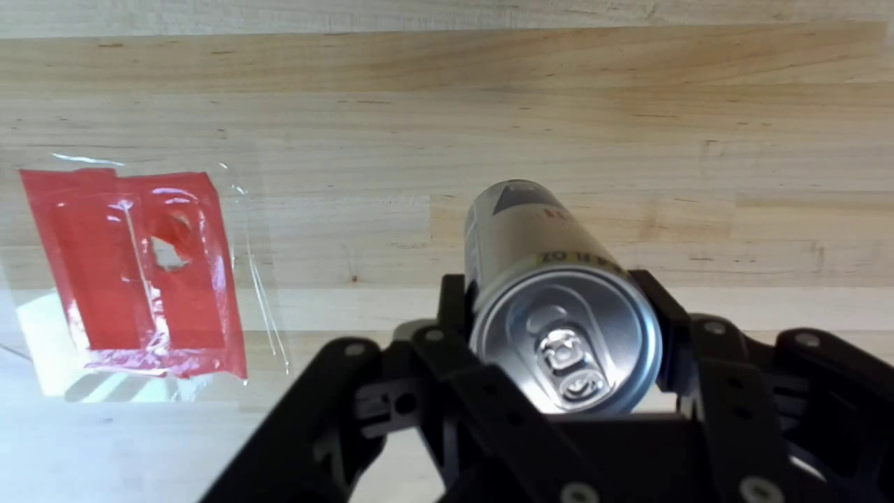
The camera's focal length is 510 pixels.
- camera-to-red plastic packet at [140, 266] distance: 36.2 cm.
